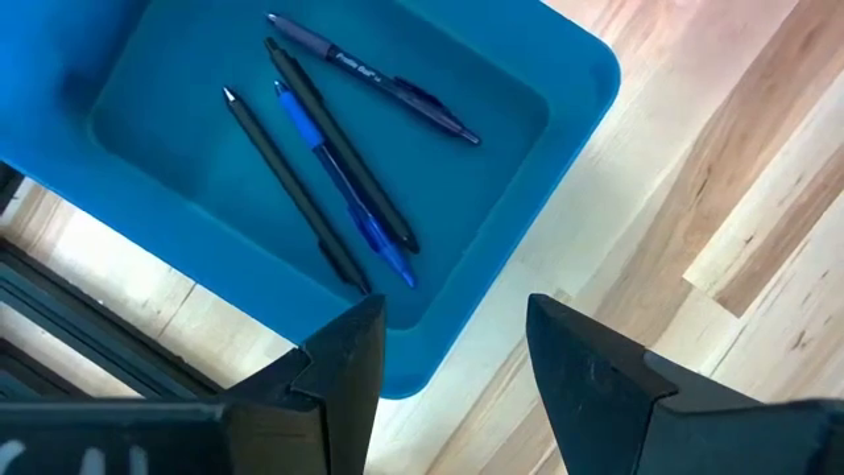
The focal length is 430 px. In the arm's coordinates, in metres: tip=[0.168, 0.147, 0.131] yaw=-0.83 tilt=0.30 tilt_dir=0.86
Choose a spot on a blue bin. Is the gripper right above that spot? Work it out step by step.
Blue bin: pixel (582, 79)
Spot straight below the gripper: (452, 260)
Error right in the picture ~ 0.063 m
Error up in the picture ~ 0.093 m
Picture right, in the arm's axes = (cos(yaw), sin(yaw)) = (cos(-0.83), sin(-0.83)) = (0.675, -0.738)
Picture up, in the arm's axes = (-sin(yaw), cos(yaw)) = (0.738, 0.675)
Move = error right * picture right + error up * picture up = 0.063 * (0.675, -0.738) + 0.093 * (0.738, 0.675) = (0.111, 0.016) m
Goal = tip + move = (0.168, 0.147) + (0.111, 0.016) = (0.279, 0.163) m
Length of the move = sqrt(0.111**2 + 0.016**2) = 0.112 m
Lined up (within 0.02 m)? 0.112 >= 0.02, so no
